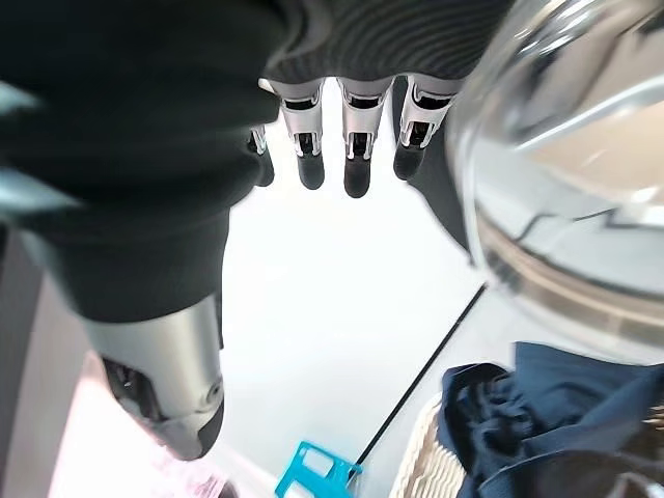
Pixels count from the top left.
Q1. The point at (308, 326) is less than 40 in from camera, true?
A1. No.

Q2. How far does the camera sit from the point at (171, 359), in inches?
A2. 3.1 in.

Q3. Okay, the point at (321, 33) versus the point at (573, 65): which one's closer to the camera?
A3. The point at (321, 33).

